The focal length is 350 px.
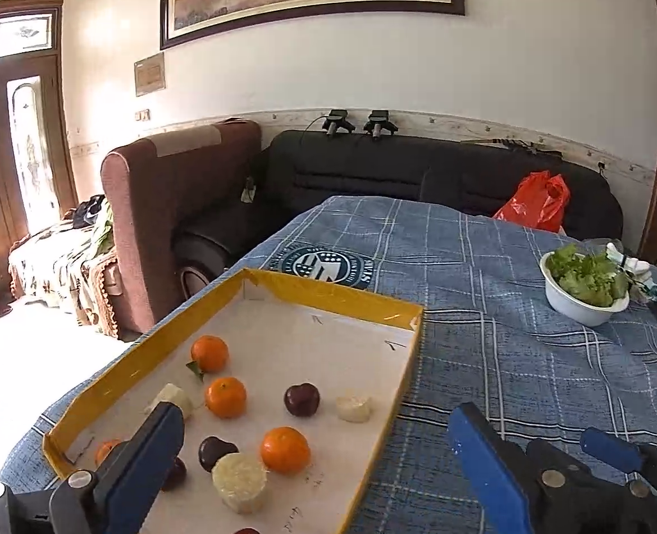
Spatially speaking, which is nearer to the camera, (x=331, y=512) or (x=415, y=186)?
(x=331, y=512)

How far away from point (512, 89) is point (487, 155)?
1.439 feet

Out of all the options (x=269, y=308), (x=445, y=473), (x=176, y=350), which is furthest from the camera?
(x=269, y=308)

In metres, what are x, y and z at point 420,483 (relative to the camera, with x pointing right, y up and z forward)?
(0.070, -0.156, 0.211)

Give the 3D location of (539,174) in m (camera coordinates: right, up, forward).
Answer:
(0.793, 0.371, 1.097)

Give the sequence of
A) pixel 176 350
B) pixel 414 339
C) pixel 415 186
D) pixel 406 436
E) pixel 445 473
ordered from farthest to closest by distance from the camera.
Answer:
pixel 415 186
pixel 176 350
pixel 414 339
pixel 406 436
pixel 445 473

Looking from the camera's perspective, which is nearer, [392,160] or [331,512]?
[331,512]

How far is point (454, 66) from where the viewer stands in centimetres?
147.9

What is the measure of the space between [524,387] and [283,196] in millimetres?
1539

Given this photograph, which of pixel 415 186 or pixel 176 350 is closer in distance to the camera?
pixel 176 350

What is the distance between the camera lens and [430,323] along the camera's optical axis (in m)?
0.399

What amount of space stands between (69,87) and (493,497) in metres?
3.662

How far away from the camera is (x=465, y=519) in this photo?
180 mm

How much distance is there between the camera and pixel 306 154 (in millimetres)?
1659

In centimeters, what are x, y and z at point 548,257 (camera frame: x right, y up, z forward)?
(32.6, 2.3, 43.8)

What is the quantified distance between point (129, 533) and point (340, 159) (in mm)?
1669

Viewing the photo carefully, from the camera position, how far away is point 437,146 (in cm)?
153.7

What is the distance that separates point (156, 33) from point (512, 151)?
7.808ft

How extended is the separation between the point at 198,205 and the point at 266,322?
1290 mm

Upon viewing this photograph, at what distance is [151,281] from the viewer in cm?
135.6

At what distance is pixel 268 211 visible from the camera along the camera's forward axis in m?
1.649

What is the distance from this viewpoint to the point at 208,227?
138.9 centimetres

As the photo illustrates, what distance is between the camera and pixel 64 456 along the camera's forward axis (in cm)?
18.2
